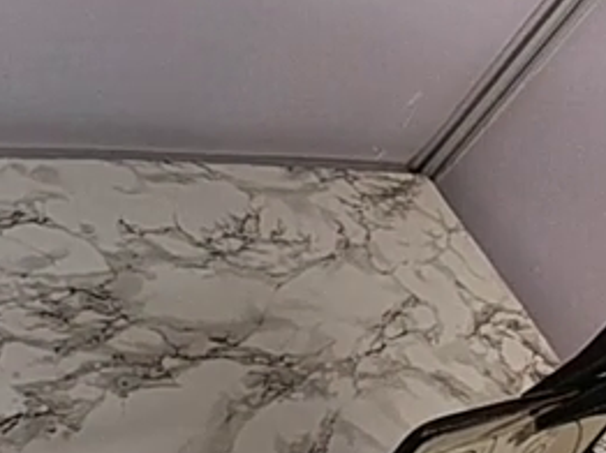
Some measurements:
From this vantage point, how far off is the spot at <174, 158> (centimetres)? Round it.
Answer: 70 cm
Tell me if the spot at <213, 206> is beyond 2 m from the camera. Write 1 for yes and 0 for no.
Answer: 0
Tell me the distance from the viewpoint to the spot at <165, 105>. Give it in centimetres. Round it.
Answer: 67 cm
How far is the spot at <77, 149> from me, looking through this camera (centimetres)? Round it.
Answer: 64 cm
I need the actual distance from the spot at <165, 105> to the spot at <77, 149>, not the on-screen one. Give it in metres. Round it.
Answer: 0.09 m
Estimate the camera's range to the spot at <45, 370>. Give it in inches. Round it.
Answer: 18 in
